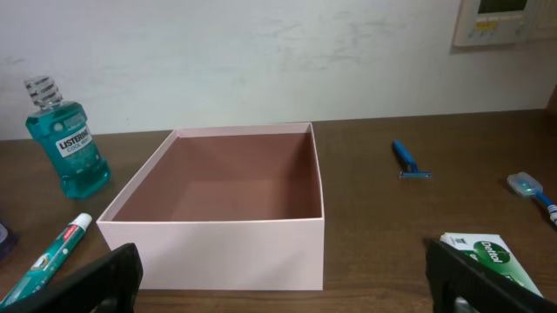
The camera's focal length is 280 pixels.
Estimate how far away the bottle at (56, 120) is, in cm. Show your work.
True size ≈ 17.8 cm
Edge pixels: (35, 78), (92, 193)
Apparent size = sqrt((92 - 35)^2 + (193 - 78)^2) = 128 px
Depth = focal length * true size / apparent size = 280 * 17.8 / 128 = 38.9 cm
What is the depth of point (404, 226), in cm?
33.3
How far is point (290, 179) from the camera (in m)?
0.431
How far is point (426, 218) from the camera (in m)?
0.342
